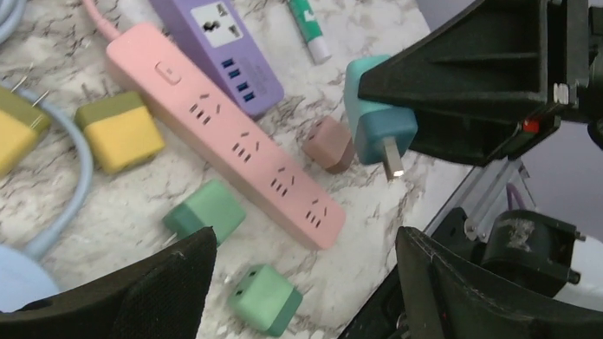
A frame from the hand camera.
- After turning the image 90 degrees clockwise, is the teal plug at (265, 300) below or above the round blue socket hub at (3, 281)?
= below
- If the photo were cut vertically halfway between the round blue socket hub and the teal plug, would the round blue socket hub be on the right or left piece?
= left
